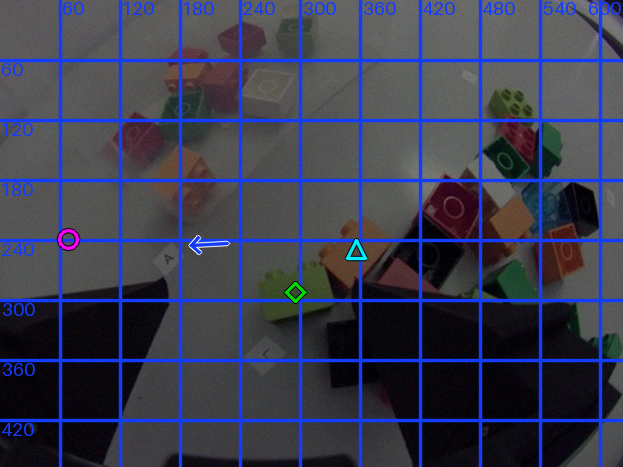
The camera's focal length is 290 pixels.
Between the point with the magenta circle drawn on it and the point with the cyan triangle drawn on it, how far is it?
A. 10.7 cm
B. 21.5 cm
B
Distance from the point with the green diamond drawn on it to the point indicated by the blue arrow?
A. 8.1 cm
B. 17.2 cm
A
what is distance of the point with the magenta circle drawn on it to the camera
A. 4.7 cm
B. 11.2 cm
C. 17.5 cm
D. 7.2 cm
C
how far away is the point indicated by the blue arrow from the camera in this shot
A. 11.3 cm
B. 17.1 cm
B
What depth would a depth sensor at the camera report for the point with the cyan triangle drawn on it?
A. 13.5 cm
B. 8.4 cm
A
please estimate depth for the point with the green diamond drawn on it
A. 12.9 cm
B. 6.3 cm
A
